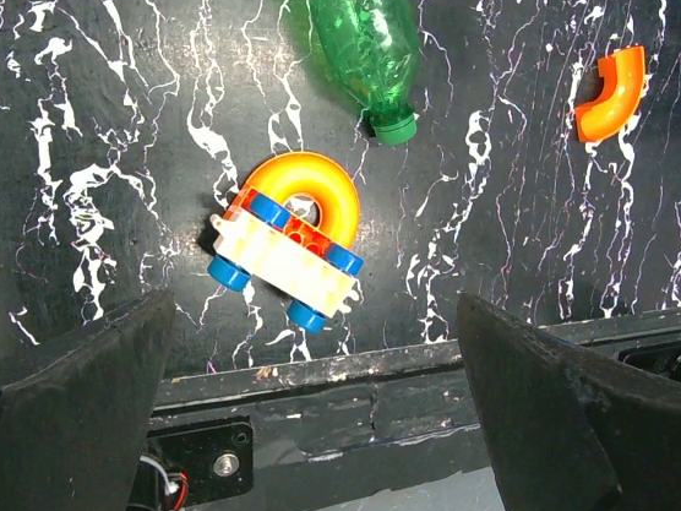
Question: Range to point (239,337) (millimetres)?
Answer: 365 mm

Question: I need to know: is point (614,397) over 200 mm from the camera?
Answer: No

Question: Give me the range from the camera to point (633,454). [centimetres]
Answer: 7.1 cm

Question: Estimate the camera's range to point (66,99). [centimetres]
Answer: 28.1 cm

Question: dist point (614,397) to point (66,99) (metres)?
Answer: 0.315 m

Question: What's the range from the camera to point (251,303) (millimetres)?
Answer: 361 mm

